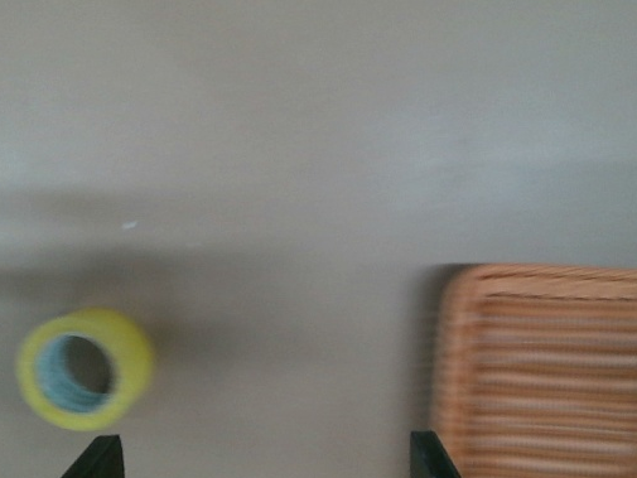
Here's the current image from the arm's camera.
Operator: What's the 3D distance point (566, 295) to point (439, 257)? Report lengths in inches.
Robot: Approximately 4.7 inches.
Operator: 10 inches — is point (196, 254) closer than that to the camera?
Robot: No.
Operator: What is the distance between the camera and point (336, 314)? Report lengths in inches.
Robot: Approximately 18.3 inches.
Operator: need distance point (196, 254) to point (9, 402)
Report lengths in inches.
Robot: Approximately 9.6 inches.
Operator: What's the depth of point (129, 269) in this frame? Report lengths in inches.
Robot: Approximately 18.3 inches.
Operator: How far off is point (566, 295) from whoever took this picture? Report lengths in inches.
Robot: Approximately 17.8 inches.
Operator: Measure point (336, 314) to point (9, 363), straight line. Report lengths in inches.
Robot: Approximately 12.9 inches.
